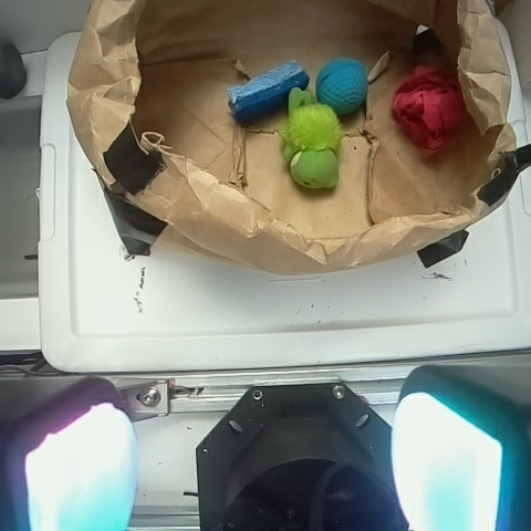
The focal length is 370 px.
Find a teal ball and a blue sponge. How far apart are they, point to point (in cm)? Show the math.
Teal ball: at (342, 87), depth: about 26.3 cm
Blue sponge: at (268, 90), depth: about 27.0 cm
Gap in the image plane: about 5.4 cm
Depth gap = 27.0 - 26.3 = 0.7 cm
Straight-line distance = sqrt(gap in the image plane^2 + depth gap^2) = sqrt(5.4^2 + 0.7^2) = 5.4 cm
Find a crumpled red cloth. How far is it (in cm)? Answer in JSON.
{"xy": [426, 106], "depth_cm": 24.5}
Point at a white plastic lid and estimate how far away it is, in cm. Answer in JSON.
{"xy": [300, 321], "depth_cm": 28.5}
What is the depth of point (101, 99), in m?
0.19
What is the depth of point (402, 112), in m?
0.27
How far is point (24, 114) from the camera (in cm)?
32.9
